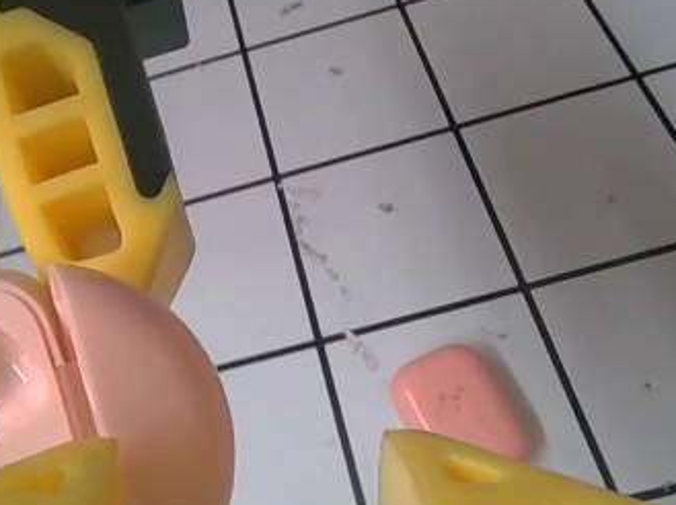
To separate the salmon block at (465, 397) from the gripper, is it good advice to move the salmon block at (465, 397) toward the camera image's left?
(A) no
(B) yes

A

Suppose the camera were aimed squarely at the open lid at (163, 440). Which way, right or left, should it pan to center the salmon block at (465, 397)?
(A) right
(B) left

A

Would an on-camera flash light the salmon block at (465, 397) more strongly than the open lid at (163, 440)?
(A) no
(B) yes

A

